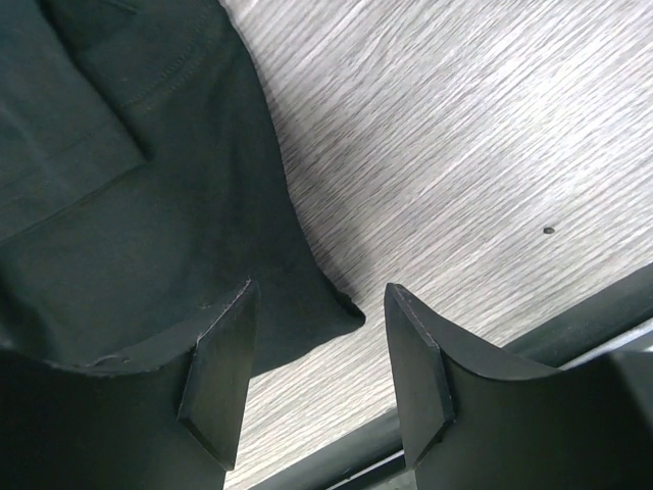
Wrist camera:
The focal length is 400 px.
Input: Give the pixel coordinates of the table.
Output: column 439, row 112
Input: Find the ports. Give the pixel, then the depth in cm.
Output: I can't see the ports here.
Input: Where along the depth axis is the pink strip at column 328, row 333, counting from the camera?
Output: There isn't a pink strip in this view.
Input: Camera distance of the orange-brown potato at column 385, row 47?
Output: I can't spot any orange-brown potato.
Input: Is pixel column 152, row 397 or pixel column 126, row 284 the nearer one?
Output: pixel column 152, row 397
